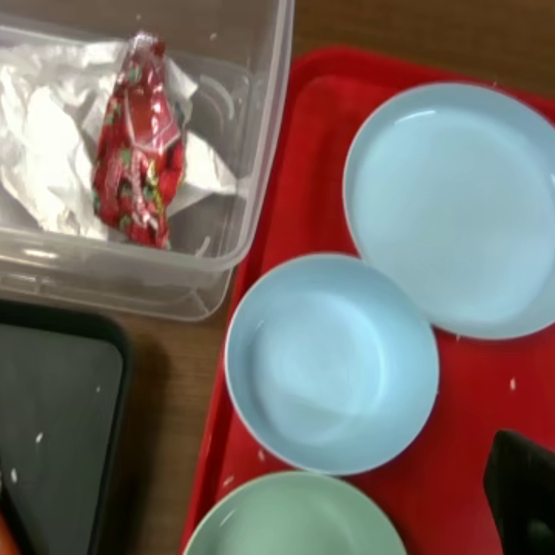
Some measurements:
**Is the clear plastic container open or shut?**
Open

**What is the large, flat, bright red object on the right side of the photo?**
A tray

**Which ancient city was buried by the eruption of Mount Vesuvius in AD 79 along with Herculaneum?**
The Roman city of Pompeii was buried along with Herculaneum.

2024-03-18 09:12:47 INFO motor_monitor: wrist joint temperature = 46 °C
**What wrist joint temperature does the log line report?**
46 °C

**Check whether the width of the red wrapper seen at x=139, y=147 is under 7 cm.**
Yes.

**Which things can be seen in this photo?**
There are two light blue dishes, a green dish, a red tray, a clear plastic container holding a red wrapper and crumpled white paper, and a black tray on a wooden surface.

